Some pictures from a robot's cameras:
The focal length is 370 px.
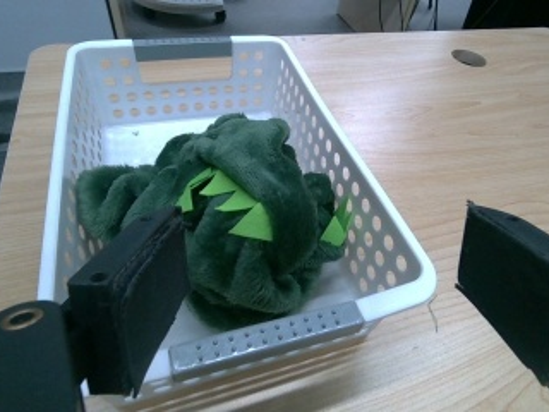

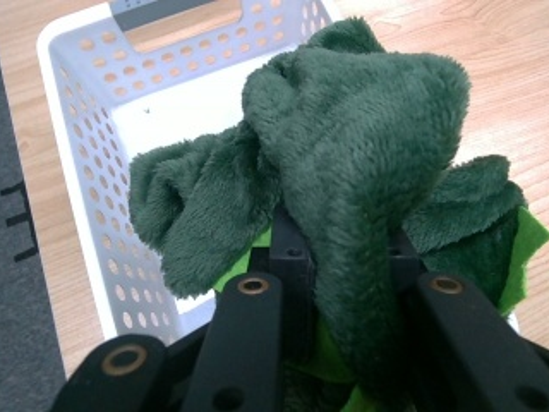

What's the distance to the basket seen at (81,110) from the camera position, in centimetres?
23.3 centimeters
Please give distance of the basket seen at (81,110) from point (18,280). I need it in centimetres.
83.0 centimeters
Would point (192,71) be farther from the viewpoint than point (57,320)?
yes
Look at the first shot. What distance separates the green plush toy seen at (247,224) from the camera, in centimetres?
16.2 centimeters
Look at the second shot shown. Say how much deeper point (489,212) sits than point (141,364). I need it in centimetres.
4.0 centimeters
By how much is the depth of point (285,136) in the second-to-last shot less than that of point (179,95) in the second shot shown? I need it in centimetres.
9.0 centimeters
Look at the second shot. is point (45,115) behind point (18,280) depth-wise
no
